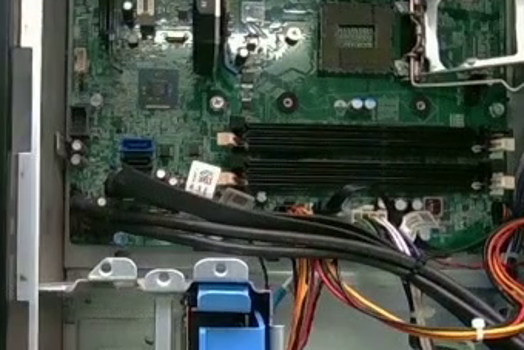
camera depth of the square chip at x=157, y=82: 34 cm
width (the square chip at x=157, y=82): 2 cm
